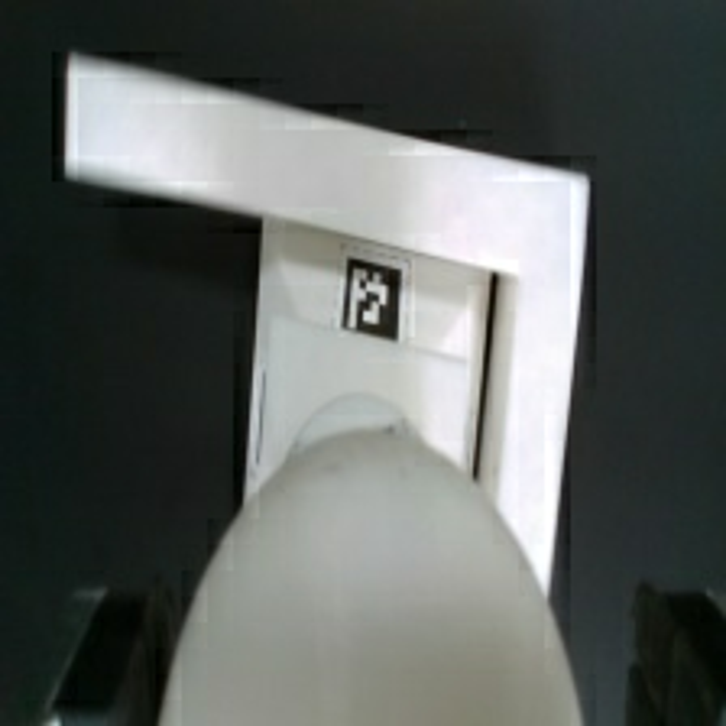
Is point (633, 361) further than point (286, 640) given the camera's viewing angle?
Yes

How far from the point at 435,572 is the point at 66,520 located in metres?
0.191

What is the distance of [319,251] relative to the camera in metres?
0.186

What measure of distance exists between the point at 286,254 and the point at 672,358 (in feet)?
0.488

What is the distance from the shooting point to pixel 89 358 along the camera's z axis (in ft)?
0.660

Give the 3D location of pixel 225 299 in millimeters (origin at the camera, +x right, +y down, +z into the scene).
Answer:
(-56, -13, 199)

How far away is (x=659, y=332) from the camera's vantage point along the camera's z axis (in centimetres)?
19.7

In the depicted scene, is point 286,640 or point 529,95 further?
point 529,95

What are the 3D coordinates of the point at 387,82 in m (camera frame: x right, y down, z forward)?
(0.007, -0.058, 0.193)

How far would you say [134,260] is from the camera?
0.652 feet

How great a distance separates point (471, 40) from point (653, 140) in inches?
2.81

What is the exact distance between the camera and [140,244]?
198 mm

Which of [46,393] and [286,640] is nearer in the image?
[286,640]

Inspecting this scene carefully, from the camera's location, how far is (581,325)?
19.7cm

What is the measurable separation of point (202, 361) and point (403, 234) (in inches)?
3.41

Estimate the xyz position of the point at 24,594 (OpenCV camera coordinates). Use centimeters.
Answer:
(-13.9, 5.4, 20.7)

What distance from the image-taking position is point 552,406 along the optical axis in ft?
0.570

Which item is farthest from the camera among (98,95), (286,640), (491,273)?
(491,273)

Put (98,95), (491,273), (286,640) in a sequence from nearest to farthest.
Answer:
(286,640), (98,95), (491,273)

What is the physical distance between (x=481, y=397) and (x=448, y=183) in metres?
0.050

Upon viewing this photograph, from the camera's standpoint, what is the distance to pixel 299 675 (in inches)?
2.46

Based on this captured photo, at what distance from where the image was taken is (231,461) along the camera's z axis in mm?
203

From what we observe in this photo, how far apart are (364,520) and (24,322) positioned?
0.190 meters
